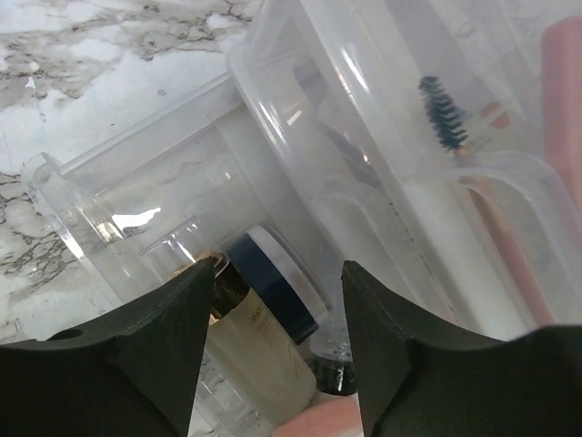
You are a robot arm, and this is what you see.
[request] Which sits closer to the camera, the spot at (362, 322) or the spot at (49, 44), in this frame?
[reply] the spot at (362, 322)
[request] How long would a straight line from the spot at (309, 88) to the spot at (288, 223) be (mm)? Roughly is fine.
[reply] ~101 mm
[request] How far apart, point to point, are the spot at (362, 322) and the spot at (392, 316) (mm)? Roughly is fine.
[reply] Straight line: 21 mm.
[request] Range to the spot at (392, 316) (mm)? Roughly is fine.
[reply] 86 mm, roughly.
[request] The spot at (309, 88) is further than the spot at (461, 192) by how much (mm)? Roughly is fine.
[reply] 50 mm more distance.
